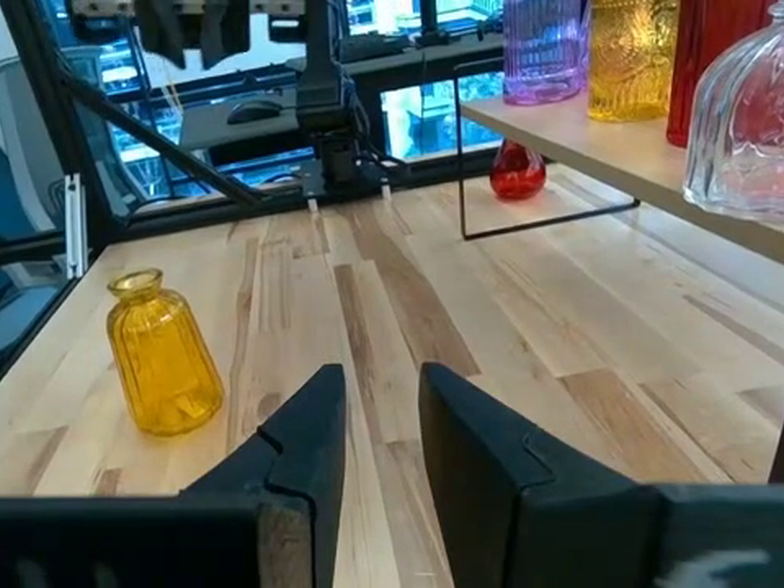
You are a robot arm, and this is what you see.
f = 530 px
Question: After turning the picture upside down, would the yellow vase at (645, 49) end up nearer the bottom edge than the amber vase at (167, 369)?
Answer: yes

Question: To keep the amber vase at (167, 369) from colliding with the yellow vase at (645, 49), which sideways direction in the image should it not be moved, right or left?
Answer: right

Question: Dragging the amber vase at (167, 369) to the right in the image: away from the centre or toward the centre?
Answer: toward the centre

Question: To grab the yellow vase at (645, 49), should the gripper move toward the right or left side of the image?
Answer: right

